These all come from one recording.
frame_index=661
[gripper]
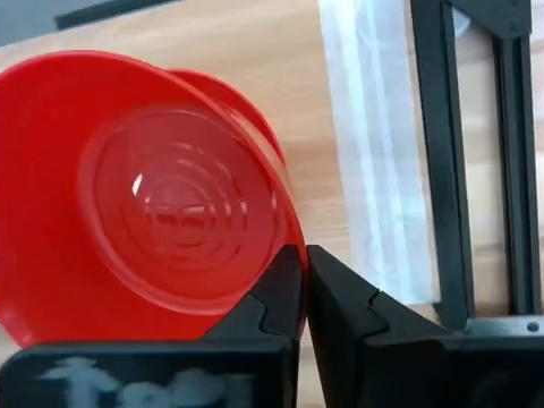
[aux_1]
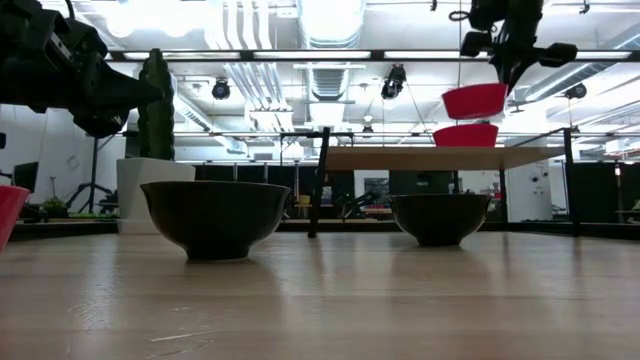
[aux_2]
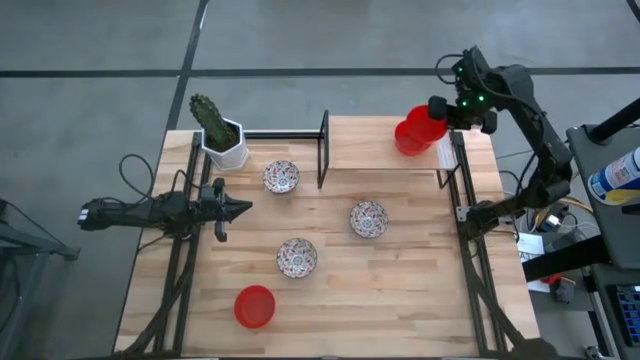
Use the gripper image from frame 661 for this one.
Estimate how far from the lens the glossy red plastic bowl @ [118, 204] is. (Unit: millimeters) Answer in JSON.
{"estimate_mm": 154}
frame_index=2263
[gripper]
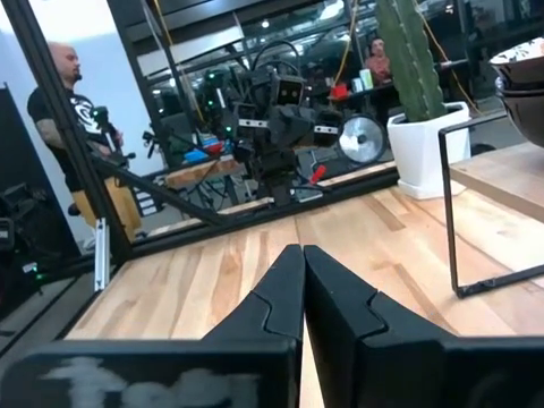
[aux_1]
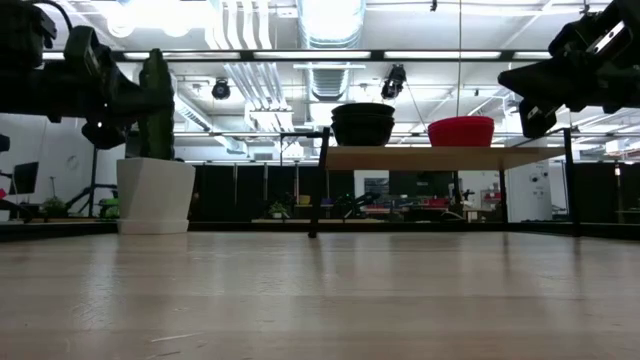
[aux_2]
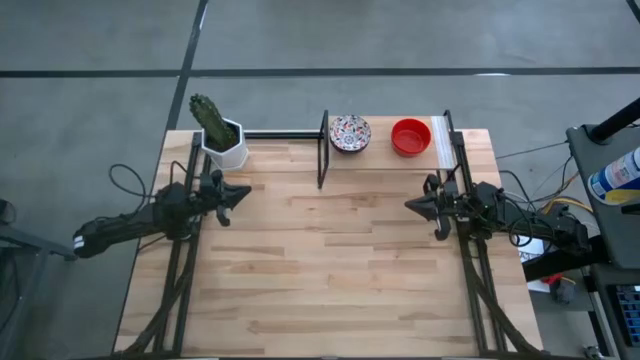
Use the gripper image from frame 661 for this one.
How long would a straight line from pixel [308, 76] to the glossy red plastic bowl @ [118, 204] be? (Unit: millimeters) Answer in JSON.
{"estimate_mm": 122}
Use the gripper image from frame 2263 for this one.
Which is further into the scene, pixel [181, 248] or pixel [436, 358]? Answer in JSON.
{"estimate": "pixel [181, 248]"}
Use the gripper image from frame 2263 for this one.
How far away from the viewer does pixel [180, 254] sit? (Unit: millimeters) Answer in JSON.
{"estimate_mm": 742}
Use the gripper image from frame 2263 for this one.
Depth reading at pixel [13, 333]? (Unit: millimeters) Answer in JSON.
{"estimate_mm": 2645}
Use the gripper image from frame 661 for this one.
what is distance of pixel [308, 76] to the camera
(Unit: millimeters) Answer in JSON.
{"estimate_mm": 206}
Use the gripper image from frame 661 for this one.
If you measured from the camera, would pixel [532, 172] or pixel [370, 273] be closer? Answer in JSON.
{"estimate": "pixel [370, 273]"}
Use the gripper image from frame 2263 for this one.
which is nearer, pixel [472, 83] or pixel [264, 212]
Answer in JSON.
{"estimate": "pixel [264, 212]"}
